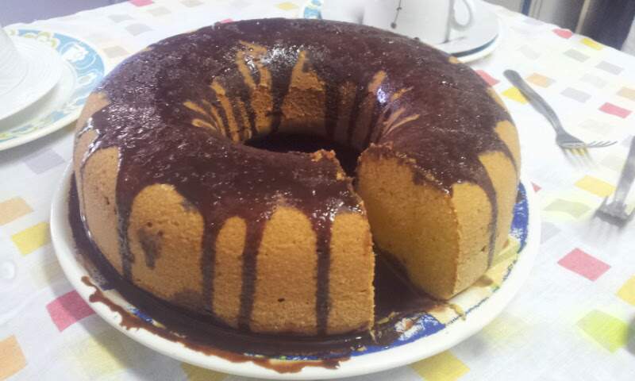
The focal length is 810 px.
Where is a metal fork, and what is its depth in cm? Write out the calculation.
Location: (552, 116)
Opposite edges: (504, 71), (600, 148)
Size in the image = sqrt((600 - 504)^2 + (148 - 71)^2) = 123 px
True size: about 9.8 cm
Depth = focal length * true size / size in the image = 810 * 9.8 / 123 = 64.5 cm
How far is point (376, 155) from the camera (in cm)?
46.8
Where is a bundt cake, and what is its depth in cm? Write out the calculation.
Location: (293, 200)
Opposite edges: (77, 171), (515, 171)
Size in the image = 515 - 77 = 438 px
True size: about 24.3 cm
Depth = focal length * true size / size in the image = 810 * 24.3 / 438 = 44.9 cm
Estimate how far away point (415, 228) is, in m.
0.460
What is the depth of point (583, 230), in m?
0.524
